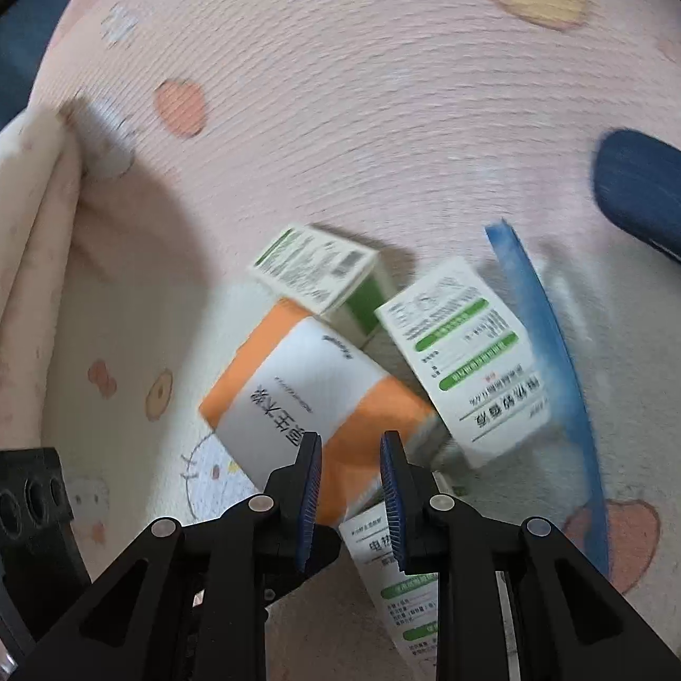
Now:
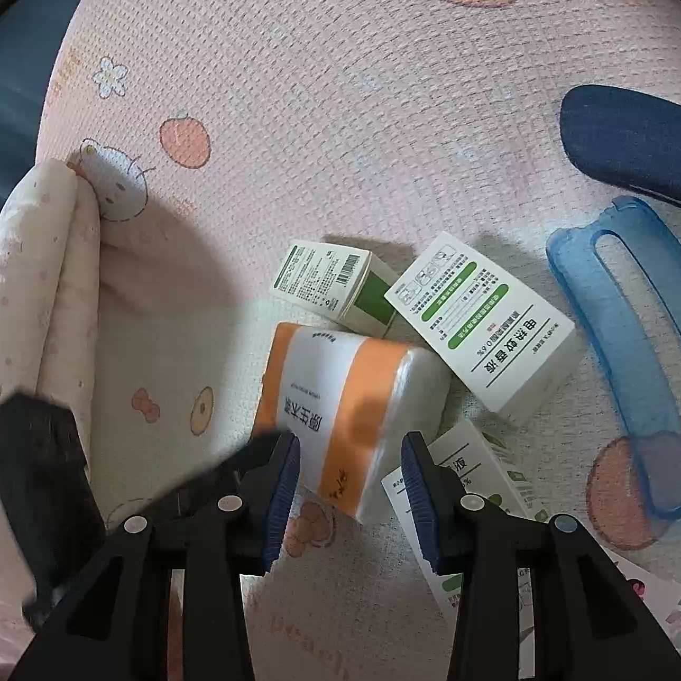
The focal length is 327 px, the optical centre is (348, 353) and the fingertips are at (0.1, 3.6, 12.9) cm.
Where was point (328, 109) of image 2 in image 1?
[344, 97]
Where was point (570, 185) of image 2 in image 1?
[589, 228]
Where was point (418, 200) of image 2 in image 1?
[424, 213]
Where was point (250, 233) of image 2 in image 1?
[234, 215]
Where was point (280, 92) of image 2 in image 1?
[294, 69]
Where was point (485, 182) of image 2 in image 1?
[501, 208]
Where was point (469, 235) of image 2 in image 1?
[474, 261]
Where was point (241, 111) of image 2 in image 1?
[247, 83]
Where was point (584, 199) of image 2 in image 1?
[601, 245]
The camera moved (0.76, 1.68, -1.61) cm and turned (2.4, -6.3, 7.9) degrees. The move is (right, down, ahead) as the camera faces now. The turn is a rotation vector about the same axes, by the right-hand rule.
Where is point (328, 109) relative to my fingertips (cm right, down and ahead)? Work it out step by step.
Same point in image 1: (344, 97)
Lens distortion: too large to triangulate
Depth by eye ~ 16.3 cm
Right of the camera ~ -1.2 cm
Down from the camera ~ -15.3 cm
Offset = (right, down, depth) - fingertips = (-1.2, -15.3, 16.3) - (0.1, 3.6, 12.9) = (-1.3, -18.9, 3.4) cm
Between the fingers? no
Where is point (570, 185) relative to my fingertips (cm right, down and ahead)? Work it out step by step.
Same point in image 1: (589, 228)
Lens distortion: significant, but it mostly cancels in the depth
With the camera's turn undone = (589, 228) rotated by (-2.4, 6.3, -7.9) degrees = (623, 196)
Parallax in x = 623 - 570 = 53 px
Pixels from centre = 623 - 348 = 275 px
Depth = (focal length * move right - pixels from centre * move ahead) / parallax = (327 * 0.76 - 275 * (-1.61)) / 53 = (248.52 - (-442.75)) / 53 = 691.27 / 53 = 13.0 cm
Right of the camera ~ 12.2 cm
Down from the camera ~ -9.2 cm
Offset = (right, down, depth) - fingertips = (12.2, -9.2, 13.0) - (0.1, 3.6, 12.9) = (12.1, -12.8, 0.1) cm
Between the fingers? no
